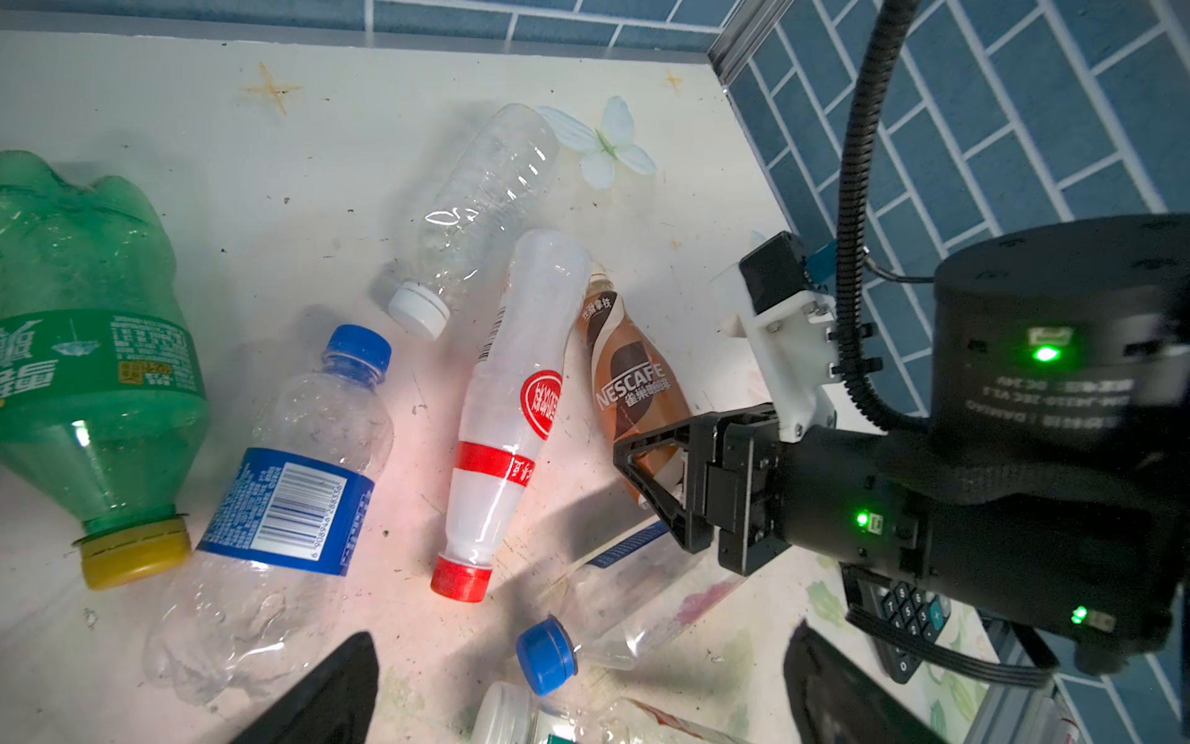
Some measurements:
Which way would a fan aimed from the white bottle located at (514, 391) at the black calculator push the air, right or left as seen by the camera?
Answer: right
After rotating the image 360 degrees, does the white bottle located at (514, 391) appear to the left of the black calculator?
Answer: yes
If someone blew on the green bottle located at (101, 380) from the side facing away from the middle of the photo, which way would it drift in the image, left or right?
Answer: right
